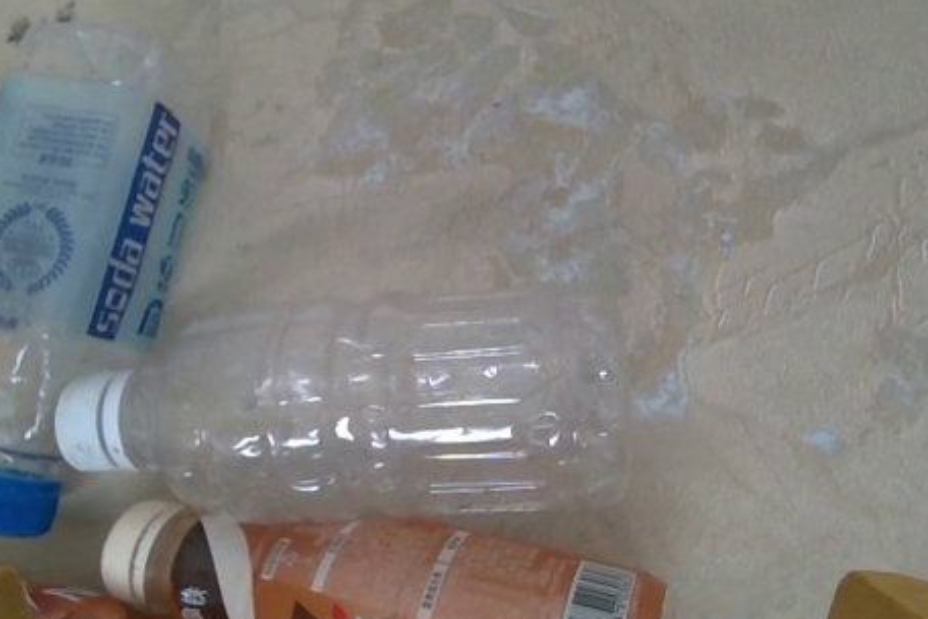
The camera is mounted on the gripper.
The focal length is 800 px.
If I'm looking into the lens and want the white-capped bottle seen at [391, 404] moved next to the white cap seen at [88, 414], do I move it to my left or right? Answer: Right
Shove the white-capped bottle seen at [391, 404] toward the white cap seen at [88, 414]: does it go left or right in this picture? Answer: Left
